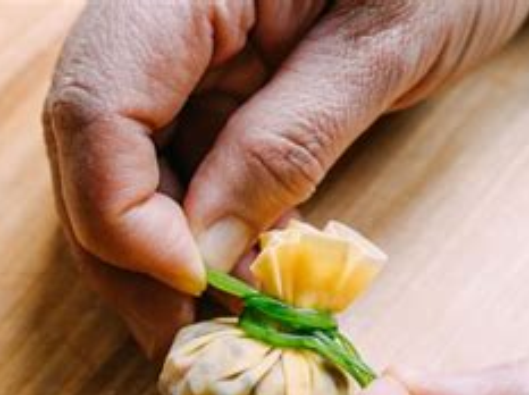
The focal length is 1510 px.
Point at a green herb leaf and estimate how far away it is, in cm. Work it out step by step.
Location: (294, 328)
Edge pixels: (207, 278), (375, 375)
Apparent span = sqrt((375 - 207)^2 + (375 - 278)^2) = 194 px
Physical span ≈ 4.6 cm
Depth = focal length * physical span / apparent span = 1510 * 4.6 / 194 = 35.8 cm
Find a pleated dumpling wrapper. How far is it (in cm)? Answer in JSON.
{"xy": [262, 373], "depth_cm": 34.9}
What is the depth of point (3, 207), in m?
0.429
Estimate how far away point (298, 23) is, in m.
0.393
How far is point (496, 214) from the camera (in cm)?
40.9
